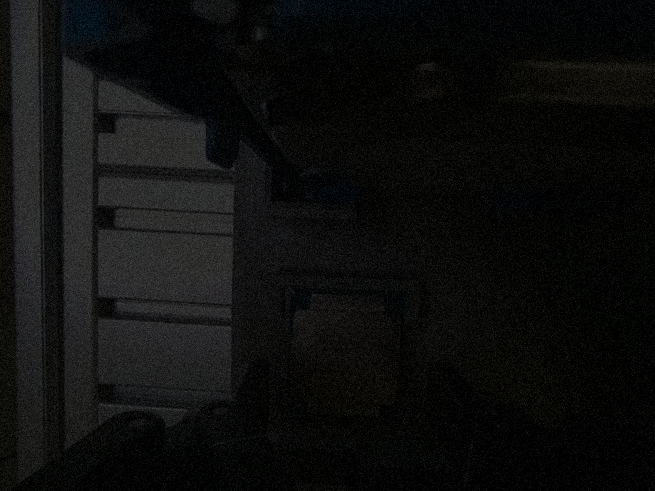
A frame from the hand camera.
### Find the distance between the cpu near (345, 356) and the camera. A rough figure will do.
0.17 meters

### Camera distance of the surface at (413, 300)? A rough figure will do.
0.17 meters

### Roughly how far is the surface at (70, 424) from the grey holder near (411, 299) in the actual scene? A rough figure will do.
0.16 meters

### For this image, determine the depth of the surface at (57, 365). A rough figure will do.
0.19 meters

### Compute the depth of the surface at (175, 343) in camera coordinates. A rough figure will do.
0.19 meters

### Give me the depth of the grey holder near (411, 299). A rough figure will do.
0.17 meters

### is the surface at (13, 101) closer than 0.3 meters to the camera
yes

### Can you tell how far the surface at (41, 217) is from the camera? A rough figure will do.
0.18 meters

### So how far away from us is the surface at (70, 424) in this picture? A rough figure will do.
0.19 meters

